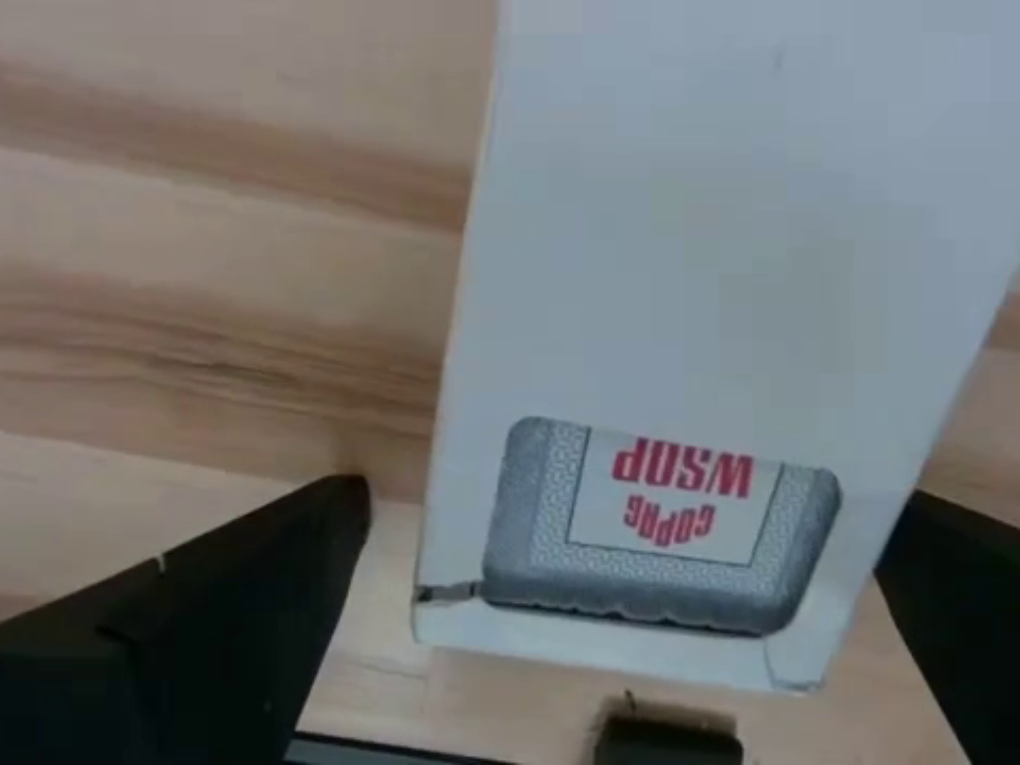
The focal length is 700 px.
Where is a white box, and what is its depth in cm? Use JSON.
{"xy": [772, 298], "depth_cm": 6.6}
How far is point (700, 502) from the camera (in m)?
0.075
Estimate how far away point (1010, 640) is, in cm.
7.7
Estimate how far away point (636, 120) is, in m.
0.060
